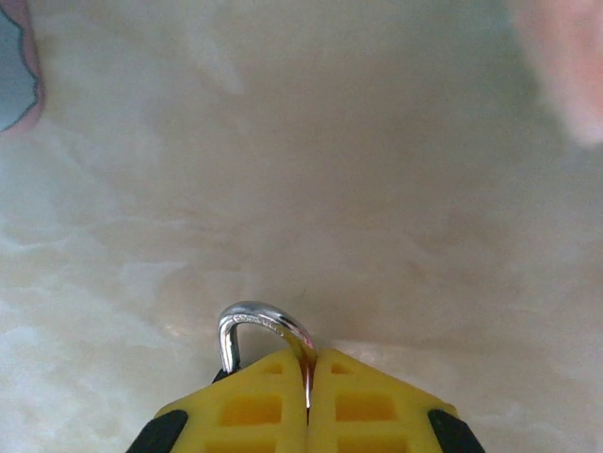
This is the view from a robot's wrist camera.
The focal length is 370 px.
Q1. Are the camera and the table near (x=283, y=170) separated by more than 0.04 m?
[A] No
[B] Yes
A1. [B]

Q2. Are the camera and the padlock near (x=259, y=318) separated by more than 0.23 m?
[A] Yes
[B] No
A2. [B]

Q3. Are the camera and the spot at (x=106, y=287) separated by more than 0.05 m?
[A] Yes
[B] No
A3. [A]

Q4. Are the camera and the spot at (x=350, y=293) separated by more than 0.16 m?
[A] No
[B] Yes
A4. [A]

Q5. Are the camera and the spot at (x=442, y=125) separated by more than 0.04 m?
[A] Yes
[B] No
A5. [A]

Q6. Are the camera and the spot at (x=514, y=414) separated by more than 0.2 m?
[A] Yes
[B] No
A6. [B]

